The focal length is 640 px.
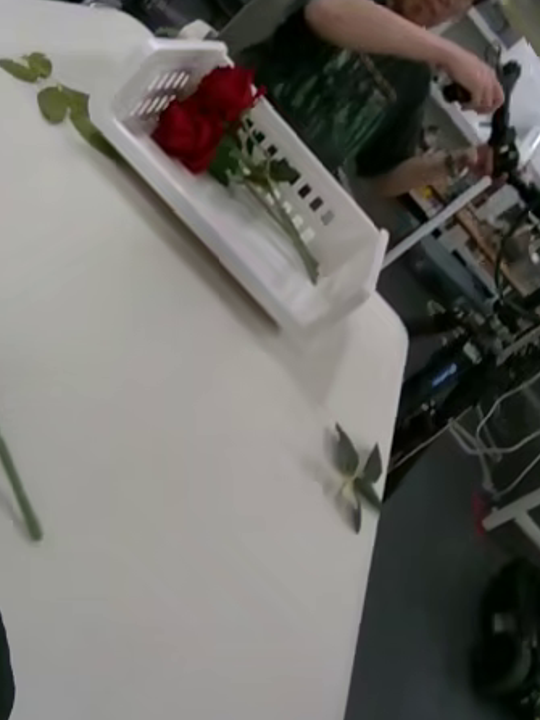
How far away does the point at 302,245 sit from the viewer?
2.985ft

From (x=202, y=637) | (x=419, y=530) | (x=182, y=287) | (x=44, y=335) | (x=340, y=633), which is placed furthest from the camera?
(x=419, y=530)

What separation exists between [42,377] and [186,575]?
17.0 centimetres

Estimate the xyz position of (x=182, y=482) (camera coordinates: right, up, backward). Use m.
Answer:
(-0.067, -0.093, -0.496)

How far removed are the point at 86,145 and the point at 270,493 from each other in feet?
1.353

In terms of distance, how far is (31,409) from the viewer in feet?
1.408

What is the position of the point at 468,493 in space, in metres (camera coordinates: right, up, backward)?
(0.884, -0.594, -2.832)

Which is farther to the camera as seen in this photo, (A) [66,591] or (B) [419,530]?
(B) [419,530]

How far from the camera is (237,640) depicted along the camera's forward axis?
449mm

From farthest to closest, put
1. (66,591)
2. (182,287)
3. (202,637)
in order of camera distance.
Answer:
1. (182,287)
2. (202,637)
3. (66,591)

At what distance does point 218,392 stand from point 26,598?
27.3cm

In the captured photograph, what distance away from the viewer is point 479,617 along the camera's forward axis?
226.6 cm

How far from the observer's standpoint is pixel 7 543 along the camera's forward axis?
366mm

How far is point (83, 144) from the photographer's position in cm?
66.8

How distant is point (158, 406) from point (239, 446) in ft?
0.291

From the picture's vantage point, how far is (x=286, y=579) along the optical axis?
521mm

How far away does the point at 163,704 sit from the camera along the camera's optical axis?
38.3 centimetres

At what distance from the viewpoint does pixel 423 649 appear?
192.8cm

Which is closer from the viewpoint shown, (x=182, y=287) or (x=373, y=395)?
(x=182, y=287)

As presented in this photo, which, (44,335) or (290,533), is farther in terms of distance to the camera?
(290,533)

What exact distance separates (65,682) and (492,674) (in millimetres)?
1999

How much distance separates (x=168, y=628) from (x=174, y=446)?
0.141m

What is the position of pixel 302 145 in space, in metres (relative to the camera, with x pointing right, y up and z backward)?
(0.045, 0.304, -0.873)
